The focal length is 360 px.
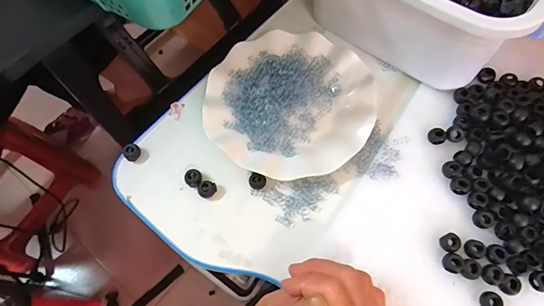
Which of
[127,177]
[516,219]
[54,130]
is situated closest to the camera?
[516,219]

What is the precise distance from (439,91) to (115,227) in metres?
0.979

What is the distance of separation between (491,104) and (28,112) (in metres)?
1.130

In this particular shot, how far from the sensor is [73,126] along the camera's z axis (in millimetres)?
1146

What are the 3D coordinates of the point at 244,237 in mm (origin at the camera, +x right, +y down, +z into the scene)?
(-27, 84, 357)

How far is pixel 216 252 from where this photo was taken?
1.157 feet

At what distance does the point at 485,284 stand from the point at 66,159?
1157 millimetres

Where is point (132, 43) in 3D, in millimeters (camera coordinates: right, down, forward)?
(-202, -160, 521)

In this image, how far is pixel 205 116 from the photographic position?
0.387 m

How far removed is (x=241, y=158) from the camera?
0.372 m

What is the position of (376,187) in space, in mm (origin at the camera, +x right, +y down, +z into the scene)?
(106, 35, 363)

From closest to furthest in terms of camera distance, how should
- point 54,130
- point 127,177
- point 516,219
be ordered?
1. point 516,219
2. point 127,177
3. point 54,130

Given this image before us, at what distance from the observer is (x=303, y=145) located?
39.0cm

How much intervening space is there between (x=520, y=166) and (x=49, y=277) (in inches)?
43.75

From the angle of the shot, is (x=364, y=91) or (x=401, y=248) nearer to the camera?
(x=401, y=248)

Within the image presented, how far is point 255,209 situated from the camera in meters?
0.369

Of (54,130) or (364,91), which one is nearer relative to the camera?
(364,91)

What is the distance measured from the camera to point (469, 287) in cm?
32.0

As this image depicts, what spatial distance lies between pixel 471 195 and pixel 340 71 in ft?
0.625

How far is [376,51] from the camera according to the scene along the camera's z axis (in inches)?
16.44

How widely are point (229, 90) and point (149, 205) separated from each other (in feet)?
0.498

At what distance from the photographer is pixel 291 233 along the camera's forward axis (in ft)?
1.172
